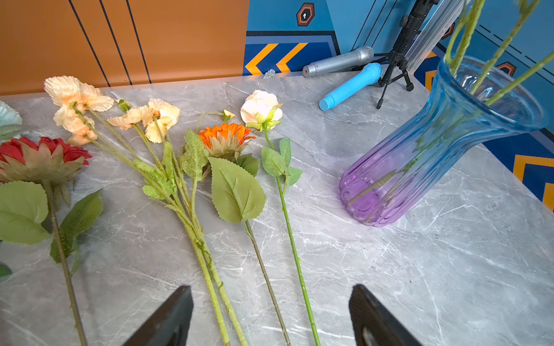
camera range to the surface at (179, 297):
3.2 inches
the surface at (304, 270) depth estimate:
11.6 inches
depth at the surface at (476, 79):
9.2 inches
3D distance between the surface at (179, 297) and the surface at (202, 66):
19.0 inches
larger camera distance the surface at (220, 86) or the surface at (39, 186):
The surface at (220, 86)
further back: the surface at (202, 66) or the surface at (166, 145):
The surface at (202, 66)
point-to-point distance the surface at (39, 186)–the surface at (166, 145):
5.6 inches
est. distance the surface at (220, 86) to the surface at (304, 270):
14.9 inches
